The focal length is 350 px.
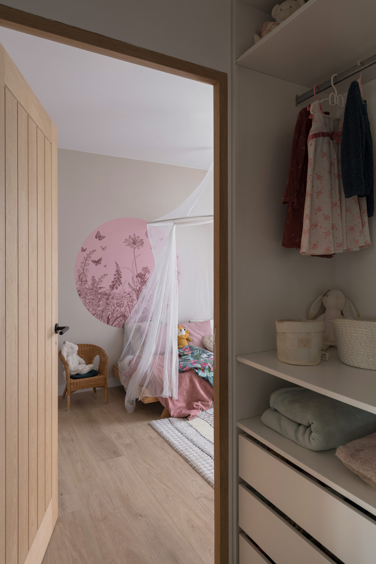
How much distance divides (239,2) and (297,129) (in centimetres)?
56

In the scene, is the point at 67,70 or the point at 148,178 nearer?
the point at 67,70

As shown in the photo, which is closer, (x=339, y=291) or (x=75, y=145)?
(x=339, y=291)

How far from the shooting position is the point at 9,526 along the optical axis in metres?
1.27

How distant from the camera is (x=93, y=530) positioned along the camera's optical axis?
1954 mm

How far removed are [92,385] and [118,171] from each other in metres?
2.51

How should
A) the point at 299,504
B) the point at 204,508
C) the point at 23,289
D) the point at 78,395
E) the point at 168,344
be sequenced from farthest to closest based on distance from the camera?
the point at 78,395
the point at 168,344
the point at 204,508
the point at 23,289
the point at 299,504

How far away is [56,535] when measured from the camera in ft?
6.26

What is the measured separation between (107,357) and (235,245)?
2819mm

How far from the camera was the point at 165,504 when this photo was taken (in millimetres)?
2156

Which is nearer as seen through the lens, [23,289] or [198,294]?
[23,289]

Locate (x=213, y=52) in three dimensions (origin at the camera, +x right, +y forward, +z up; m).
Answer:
(0.10, 1.41, 0.91)

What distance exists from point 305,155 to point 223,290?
643 millimetres

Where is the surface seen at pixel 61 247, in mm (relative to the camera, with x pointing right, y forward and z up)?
(-1436, 4027, 387)

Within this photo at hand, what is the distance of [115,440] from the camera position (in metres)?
2.98

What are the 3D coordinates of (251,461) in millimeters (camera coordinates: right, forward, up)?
(250, 1400, -711)

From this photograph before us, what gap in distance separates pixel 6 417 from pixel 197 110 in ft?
9.11

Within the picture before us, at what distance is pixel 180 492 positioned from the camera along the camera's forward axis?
2.27 m

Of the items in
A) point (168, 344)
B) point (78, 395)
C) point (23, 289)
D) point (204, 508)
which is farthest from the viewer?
point (78, 395)

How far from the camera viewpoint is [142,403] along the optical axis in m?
3.76

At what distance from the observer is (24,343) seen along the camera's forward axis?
143 centimetres

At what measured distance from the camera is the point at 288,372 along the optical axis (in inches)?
47.9

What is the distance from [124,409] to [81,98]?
2896 millimetres
